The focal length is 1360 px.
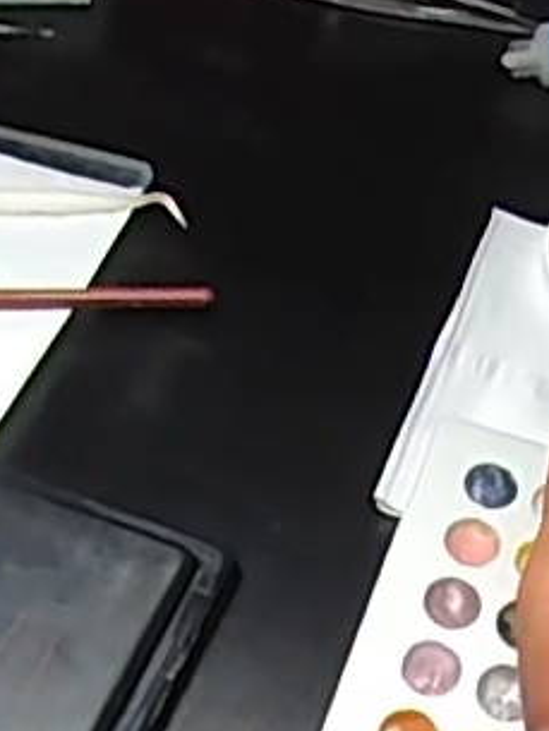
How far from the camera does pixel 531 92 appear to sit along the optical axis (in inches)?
14.30

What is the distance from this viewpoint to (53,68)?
0.370m

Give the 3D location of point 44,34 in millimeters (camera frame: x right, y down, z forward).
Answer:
(-62, -89, 370)

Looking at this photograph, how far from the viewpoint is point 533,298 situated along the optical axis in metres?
0.306

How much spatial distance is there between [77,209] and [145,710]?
129 millimetres

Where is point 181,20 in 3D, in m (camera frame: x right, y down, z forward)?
(-0.026, -0.098, 0.386)

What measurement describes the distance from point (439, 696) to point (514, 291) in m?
0.103

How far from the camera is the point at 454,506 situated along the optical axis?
0.864 feet

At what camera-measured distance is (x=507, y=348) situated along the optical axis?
298 mm

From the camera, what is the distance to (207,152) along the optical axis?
379 millimetres

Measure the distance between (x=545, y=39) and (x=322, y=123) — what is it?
0.217 ft

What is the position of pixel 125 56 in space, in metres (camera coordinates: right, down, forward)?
(-0.041, -0.086, 0.379)

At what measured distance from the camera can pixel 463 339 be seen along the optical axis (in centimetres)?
29.7

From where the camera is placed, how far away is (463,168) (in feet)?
1.243

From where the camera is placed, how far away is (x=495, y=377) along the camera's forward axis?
29.4cm
